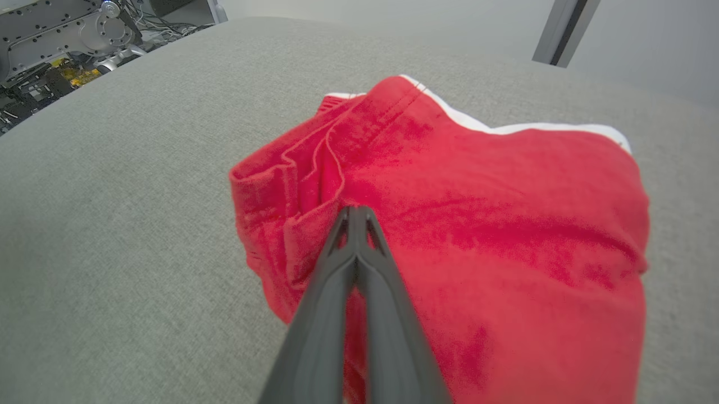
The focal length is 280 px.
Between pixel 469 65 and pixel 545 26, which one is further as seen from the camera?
pixel 545 26

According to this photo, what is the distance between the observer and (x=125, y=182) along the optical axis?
198 millimetres

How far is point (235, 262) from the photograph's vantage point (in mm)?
153

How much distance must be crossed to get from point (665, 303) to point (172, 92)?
0.416 meters

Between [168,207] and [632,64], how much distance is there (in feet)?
2.330

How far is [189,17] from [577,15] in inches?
68.99

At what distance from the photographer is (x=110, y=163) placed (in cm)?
21.4

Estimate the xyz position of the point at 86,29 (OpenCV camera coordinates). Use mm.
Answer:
(-782, -485, 736)

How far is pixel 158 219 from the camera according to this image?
0.572 feet

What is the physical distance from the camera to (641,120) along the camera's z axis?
0.227m

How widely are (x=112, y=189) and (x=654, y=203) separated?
0.367m

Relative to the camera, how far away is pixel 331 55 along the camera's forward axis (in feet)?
1.091

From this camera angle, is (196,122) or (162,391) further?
(196,122)

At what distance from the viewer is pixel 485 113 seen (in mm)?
234

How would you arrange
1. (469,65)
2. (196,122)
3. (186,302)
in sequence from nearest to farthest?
(186,302) → (196,122) → (469,65)

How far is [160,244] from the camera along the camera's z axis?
164 mm

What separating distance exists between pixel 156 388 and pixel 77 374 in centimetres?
4.8

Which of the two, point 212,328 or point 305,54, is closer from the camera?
point 212,328

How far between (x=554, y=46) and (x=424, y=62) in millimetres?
390

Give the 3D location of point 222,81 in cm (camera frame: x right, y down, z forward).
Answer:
(-14.8, -12.7, 29.4)

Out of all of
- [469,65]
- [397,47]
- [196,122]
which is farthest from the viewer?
[397,47]

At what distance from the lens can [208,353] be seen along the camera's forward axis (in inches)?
5.02

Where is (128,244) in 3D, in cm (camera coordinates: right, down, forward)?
(-14.3, 2.8, 16.5)
